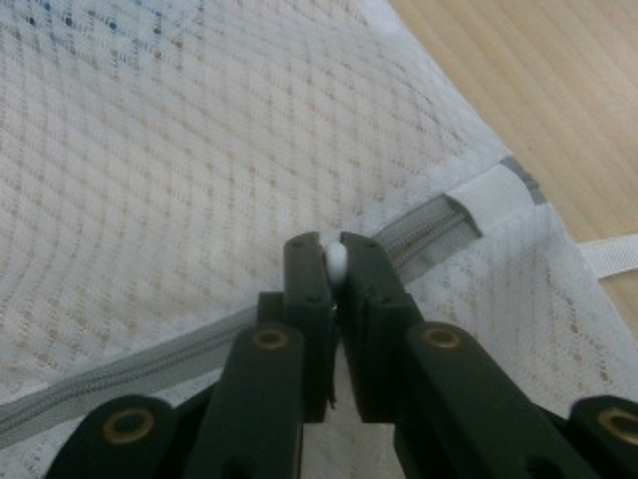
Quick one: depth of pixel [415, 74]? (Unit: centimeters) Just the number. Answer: 15.2
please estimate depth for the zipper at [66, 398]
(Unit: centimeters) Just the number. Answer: 9.3
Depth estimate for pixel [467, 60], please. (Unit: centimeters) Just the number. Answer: 15.7
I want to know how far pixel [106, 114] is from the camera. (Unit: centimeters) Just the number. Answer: 13.4
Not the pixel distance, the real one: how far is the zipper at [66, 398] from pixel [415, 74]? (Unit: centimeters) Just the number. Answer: 14.2
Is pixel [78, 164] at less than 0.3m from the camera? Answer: Yes
